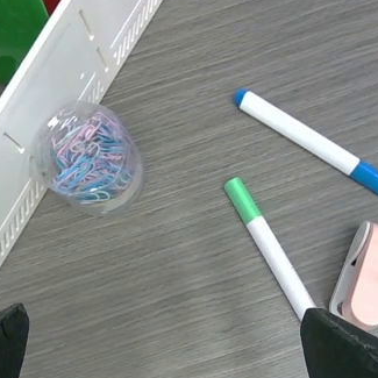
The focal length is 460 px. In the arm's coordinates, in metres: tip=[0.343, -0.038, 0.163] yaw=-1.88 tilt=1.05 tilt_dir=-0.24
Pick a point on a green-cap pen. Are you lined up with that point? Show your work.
Green-cap pen: at (271, 250)
Going straight down, the gripper lands at: (197, 325)
Offset right in the image ≈ 0.047 m
Offset up in the image ≈ 0.046 m
Image right, in the arm's axes = (cos(yaw), sin(yaw)) = (cos(-1.88), sin(-1.88)) = (-0.304, -0.953)
Image up, in the arm's axes = (-sin(yaw), cos(yaw)) = (0.953, -0.304)
Move = offset right × image right + offset up × image up = 0.047 × (-0.304, -0.953) + 0.046 × (0.953, -0.304) = (0.030, -0.059) m
Goal = tip + move = (0.343, -0.038) + (0.030, -0.059) = (0.373, -0.097) m
Distance to move = √(0.030² + (-0.059)²) = 0.066 m
Lined up (within 0.02 m)? 0.066 ≥ 0.02, so no
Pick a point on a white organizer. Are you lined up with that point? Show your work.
White organizer: at (28, 175)
Going straight down, the gripper lands at: (197, 325)
Offset right in the image ≈ -0.104 m
Offset up in the image ≈ 0.092 m
Image right, in the arm's axes = (cos(yaw), sin(yaw)) = (cos(-1.88), sin(-1.88)) = (-0.304, -0.953)
Image up, in the arm's axes = (-sin(yaw), cos(yaw)) = (0.953, -0.304)
Move = offset right × image right + offset up × image up = -0.104 × (-0.304, -0.953) + 0.092 × (0.953, -0.304) = (0.119, 0.071) m
Goal = tip + move = (0.343, -0.038) + (0.119, 0.071) = (0.462, 0.033) m
Distance to move = √(0.119² + 0.071²) = 0.139 m
Lined up (within 0.02 m)? 0.139 ≥ 0.02, so no
